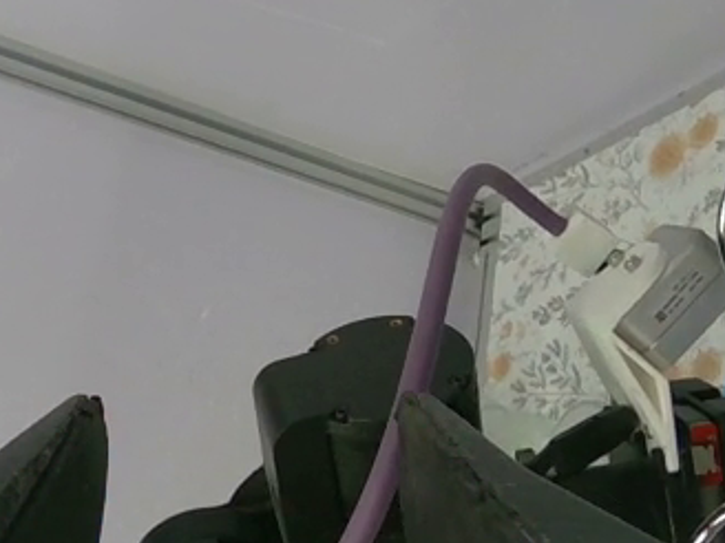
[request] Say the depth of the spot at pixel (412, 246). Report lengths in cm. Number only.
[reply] 110.0
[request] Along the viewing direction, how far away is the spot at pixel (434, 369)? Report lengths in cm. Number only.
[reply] 29.1
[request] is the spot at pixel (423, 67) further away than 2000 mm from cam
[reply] No.
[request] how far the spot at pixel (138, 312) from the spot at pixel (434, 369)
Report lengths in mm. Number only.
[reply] 683
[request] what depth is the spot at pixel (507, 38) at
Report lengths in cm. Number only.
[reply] 81.5
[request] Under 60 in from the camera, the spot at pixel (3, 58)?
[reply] Yes.
